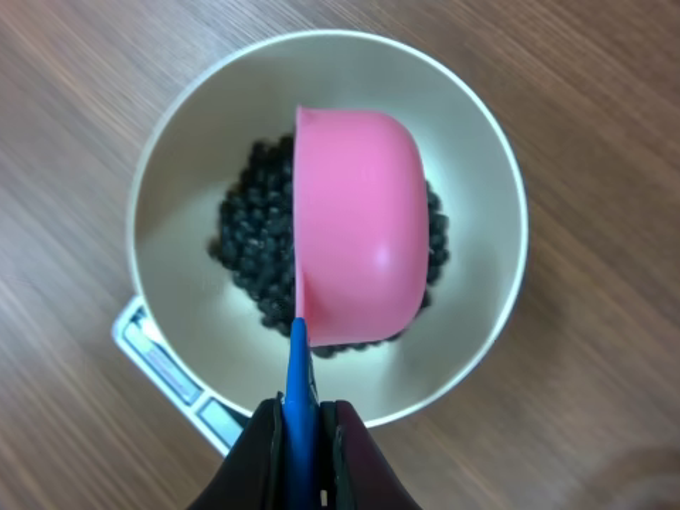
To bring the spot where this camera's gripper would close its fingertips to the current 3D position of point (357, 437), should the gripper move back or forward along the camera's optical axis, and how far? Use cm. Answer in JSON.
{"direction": "back", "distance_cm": 2.0}

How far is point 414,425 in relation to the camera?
0.287m

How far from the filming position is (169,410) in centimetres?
30.4

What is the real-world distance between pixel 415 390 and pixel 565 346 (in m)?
0.130

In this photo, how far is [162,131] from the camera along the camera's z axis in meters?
0.199

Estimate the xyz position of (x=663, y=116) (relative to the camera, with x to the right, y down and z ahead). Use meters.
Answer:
(0.185, -0.079, 0.274)

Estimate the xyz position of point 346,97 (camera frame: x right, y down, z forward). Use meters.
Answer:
(0.003, -0.079, 0.230)

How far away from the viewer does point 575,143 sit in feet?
0.915

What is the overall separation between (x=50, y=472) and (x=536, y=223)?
371 millimetres

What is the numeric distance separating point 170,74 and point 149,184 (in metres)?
0.141

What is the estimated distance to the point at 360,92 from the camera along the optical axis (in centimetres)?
22.5

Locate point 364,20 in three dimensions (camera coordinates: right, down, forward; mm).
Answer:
(16, -150, 294)

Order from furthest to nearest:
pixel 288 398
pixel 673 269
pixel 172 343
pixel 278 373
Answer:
pixel 673 269
pixel 278 373
pixel 172 343
pixel 288 398

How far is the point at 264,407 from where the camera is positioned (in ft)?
0.282

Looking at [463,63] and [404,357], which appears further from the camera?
[463,63]

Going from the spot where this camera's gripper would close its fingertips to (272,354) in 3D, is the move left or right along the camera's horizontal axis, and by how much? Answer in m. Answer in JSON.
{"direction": "left", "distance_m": 0.029}

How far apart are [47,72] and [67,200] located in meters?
0.096

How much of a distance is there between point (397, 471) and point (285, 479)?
0.238 m

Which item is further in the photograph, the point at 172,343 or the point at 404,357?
the point at 404,357

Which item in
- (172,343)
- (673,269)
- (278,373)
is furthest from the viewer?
(673,269)

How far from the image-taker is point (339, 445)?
73 mm

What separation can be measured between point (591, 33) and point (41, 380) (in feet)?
1.402

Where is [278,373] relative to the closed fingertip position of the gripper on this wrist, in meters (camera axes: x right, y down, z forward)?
(-0.024, 0.024, 0.134)

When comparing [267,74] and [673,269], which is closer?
[267,74]

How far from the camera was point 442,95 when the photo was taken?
0.197 meters

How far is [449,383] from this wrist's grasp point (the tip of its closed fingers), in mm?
103

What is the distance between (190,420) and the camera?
0.287m
